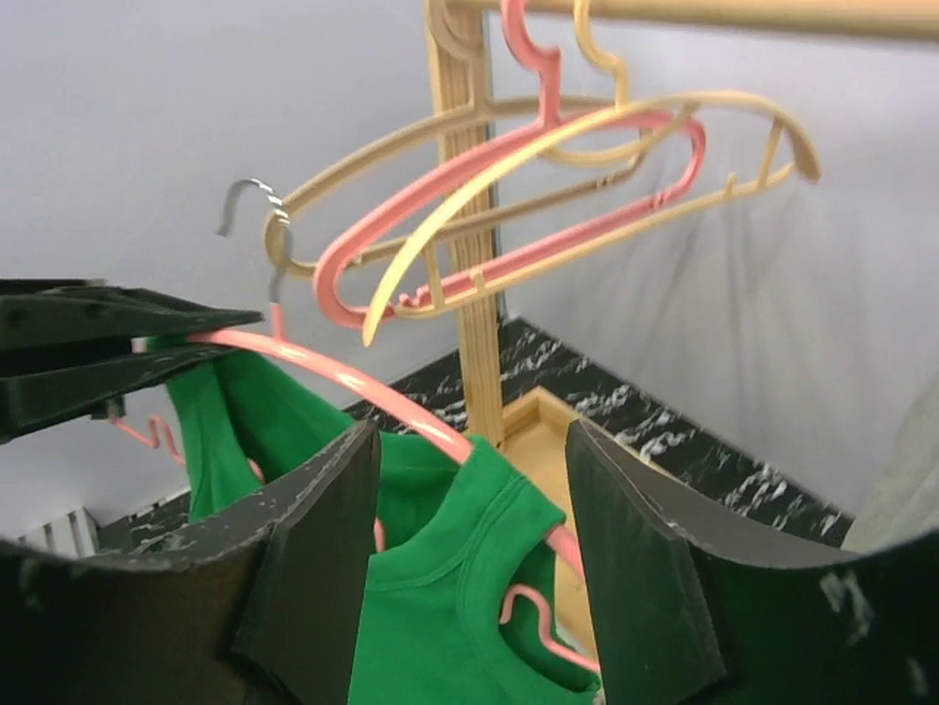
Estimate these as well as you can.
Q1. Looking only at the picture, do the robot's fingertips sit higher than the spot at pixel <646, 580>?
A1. yes

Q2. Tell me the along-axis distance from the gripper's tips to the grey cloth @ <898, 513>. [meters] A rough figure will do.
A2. 0.08 meters

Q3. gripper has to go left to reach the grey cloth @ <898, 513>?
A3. no

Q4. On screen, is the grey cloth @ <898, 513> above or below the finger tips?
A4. below

